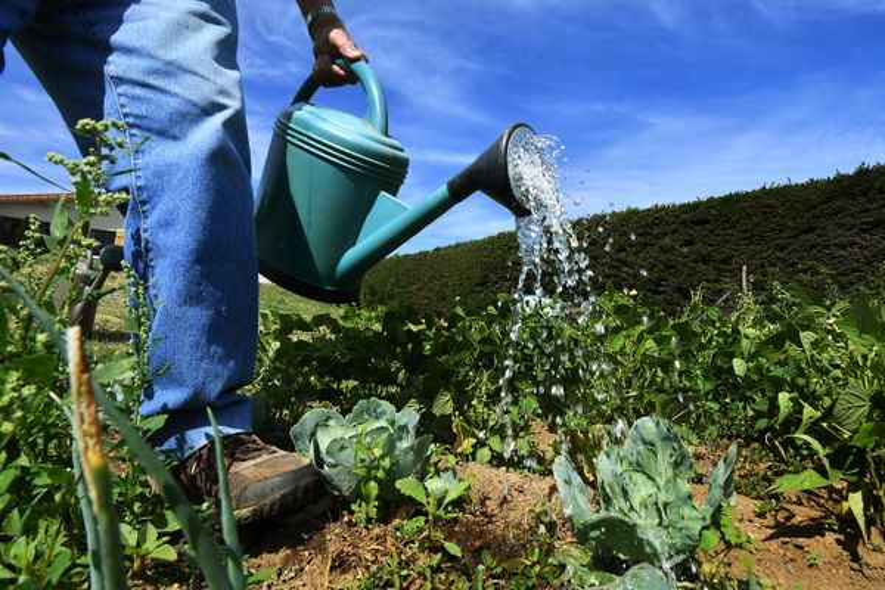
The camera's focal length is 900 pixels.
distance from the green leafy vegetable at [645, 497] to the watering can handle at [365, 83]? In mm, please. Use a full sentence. From the green leafy vegetable at [645, 497] to the watering can handle at [365, 83] it is 1090 millimetres.
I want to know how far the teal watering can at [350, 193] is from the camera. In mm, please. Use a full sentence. Relative to the camera, the teal watering can at [350, 193] sits at a depth of 1798 millimetres.
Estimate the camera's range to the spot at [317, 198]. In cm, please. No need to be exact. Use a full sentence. The spot at [317, 198] lies at roughly 180 centimetres from the camera.
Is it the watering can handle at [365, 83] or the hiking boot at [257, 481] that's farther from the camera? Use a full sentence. Out of the watering can handle at [365, 83] and the hiking boot at [257, 481], the one further from the camera is the watering can handle.
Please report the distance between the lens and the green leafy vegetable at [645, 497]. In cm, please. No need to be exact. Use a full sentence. In this image, the depth of the green leafy vegetable at [645, 497] is roughly 120 centimetres.
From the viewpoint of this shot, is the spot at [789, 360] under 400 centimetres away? yes
